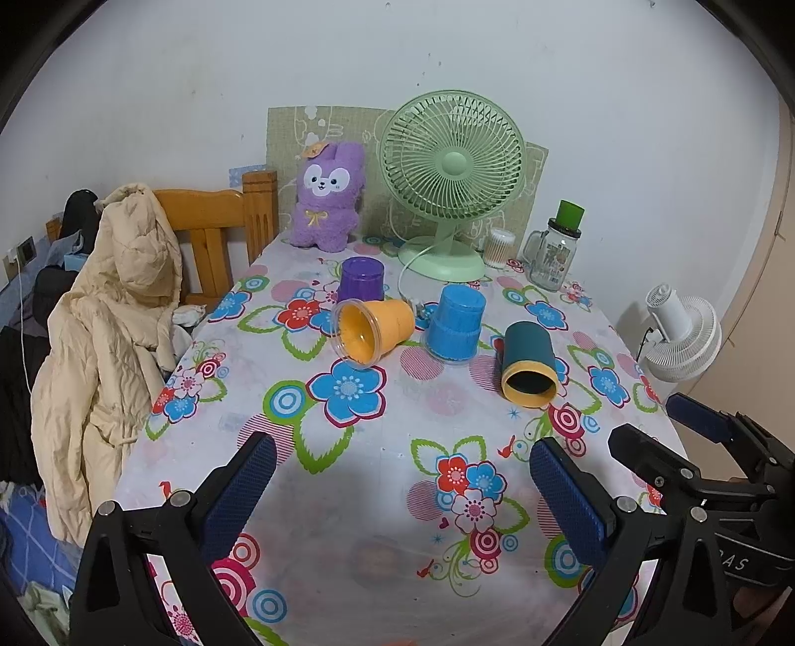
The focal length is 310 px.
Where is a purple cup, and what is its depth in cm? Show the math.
Pixel: (362, 274)
Edges: (340, 279), (383, 279)
Size in the image = 383 - 340 = 43 px
Physical size: about 5.2 cm
Distance = focal length * physical size / size in the image = 310 * 5.2 / 43 = 37.5 cm
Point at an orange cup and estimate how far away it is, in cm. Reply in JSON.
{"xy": [387, 321], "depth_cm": 32.6}
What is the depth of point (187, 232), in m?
0.58
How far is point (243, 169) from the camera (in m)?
0.52
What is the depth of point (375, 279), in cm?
36.1
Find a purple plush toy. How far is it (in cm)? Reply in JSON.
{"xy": [329, 182], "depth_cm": 49.8}
